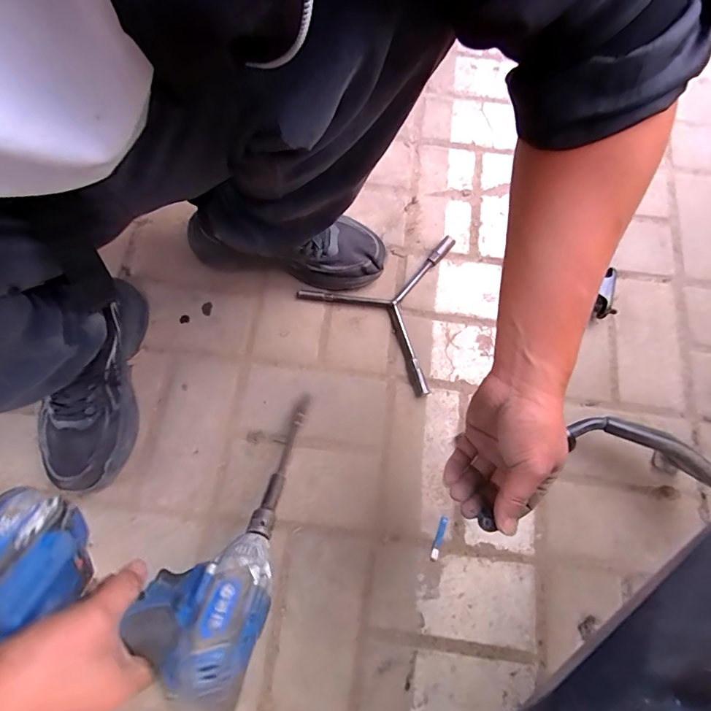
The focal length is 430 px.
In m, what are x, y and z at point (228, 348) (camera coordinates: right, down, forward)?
(-0.172, -0.009, 0.581)

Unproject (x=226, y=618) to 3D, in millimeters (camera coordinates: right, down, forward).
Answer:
(-94, 193, 313)

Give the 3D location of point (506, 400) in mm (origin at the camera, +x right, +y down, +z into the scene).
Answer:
(115, 34, 324)

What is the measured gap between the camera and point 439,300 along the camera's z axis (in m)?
0.601

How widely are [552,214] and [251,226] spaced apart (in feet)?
1.014

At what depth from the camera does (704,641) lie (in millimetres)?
249

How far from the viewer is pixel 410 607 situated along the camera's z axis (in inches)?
19.20

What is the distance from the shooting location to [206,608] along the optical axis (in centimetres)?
31.6

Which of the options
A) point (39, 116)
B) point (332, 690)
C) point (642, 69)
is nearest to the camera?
point (39, 116)

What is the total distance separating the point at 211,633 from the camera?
30.3cm

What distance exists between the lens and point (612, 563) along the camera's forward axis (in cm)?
49.8

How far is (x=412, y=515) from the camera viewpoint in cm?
52.1

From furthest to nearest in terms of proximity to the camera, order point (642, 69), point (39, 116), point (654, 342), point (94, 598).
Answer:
point (654, 342), point (94, 598), point (642, 69), point (39, 116)

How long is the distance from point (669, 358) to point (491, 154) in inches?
15.31

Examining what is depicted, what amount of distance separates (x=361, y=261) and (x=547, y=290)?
31.3 cm

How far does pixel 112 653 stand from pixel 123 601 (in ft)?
0.107

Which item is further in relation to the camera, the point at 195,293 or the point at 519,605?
the point at 195,293

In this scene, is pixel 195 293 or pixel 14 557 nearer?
pixel 14 557

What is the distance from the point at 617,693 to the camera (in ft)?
0.841

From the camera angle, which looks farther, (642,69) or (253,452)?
(253,452)

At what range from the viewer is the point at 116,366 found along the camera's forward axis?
1.665 feet

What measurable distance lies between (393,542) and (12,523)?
1.216 feet

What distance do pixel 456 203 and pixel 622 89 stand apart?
0.428 m
